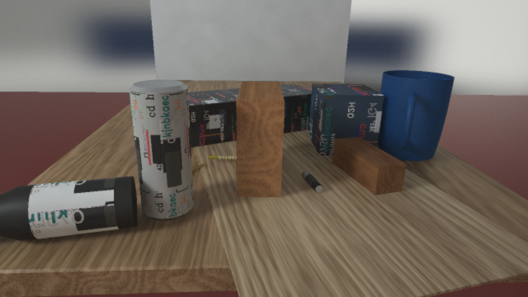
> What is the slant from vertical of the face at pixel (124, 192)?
48°
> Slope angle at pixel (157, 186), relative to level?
90°
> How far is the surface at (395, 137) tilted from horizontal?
85°
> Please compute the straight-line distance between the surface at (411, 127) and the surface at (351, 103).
8.8 centimetres
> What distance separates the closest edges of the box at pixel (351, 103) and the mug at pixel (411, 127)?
0.6 centimetres
